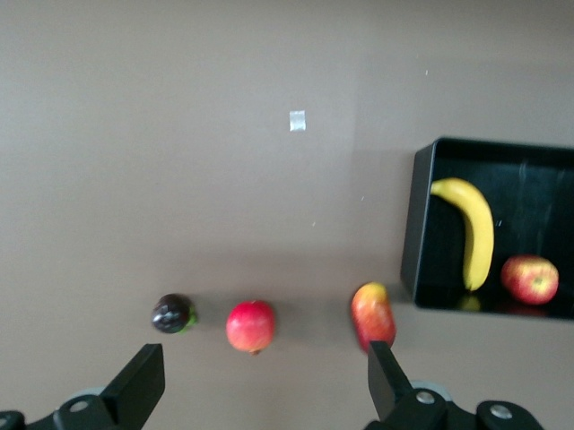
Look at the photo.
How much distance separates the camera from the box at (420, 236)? around 0.482m
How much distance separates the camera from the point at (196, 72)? around 0.547m
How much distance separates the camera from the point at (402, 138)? around 0.555m
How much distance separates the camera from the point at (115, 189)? around 0.573m
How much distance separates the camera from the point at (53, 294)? around 0.598m
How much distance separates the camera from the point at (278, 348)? around 0.601m
